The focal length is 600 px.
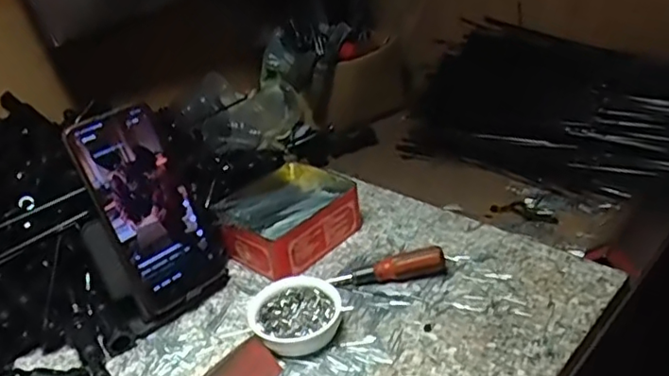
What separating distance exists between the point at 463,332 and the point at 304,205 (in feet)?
0.700

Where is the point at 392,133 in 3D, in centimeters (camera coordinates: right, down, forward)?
(7.9, -7.4, 81.6)

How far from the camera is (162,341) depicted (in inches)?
19.71

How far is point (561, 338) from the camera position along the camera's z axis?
45.0cm

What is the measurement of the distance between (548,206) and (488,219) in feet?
0.224

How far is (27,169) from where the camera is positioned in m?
0.609

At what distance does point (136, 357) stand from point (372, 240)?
0.241 m

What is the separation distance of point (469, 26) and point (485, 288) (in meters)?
0.468

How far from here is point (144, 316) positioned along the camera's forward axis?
508 millimetres

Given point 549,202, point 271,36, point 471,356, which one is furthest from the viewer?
point 271,36

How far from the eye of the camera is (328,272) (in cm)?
55.7

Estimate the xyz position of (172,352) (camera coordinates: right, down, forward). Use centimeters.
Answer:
(-13.2, 13.4, 48.6)

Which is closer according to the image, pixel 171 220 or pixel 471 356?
pixel 471 356

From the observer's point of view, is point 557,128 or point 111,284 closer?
point 111,284

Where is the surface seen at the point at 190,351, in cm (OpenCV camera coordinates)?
(-11.7, 13.3, 48.4)

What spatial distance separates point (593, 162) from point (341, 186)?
0.282m

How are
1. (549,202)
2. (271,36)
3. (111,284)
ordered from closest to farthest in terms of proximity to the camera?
(111,284) < (549,202) < (271,36)

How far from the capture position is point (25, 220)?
536 millimetres

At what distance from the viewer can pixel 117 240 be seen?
48.8 cm

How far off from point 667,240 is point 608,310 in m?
0.120

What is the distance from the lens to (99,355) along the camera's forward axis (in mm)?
480

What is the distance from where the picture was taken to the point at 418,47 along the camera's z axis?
46.64 inches

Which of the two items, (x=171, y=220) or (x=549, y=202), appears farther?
(x=549, y=202)
